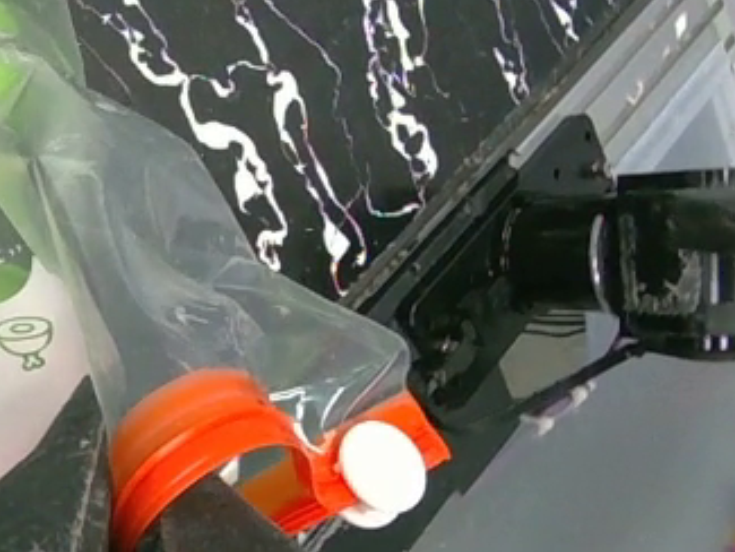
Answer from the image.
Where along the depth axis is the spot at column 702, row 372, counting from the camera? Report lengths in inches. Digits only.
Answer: 29.7
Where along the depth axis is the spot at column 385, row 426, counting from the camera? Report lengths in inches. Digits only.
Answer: 6.6
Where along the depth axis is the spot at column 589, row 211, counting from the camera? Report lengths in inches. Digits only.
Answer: 20.8
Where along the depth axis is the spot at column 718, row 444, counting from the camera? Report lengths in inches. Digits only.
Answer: 30.6
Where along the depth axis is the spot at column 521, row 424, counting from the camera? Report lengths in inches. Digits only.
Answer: 23.5
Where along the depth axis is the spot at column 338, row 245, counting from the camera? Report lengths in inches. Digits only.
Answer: 18.9
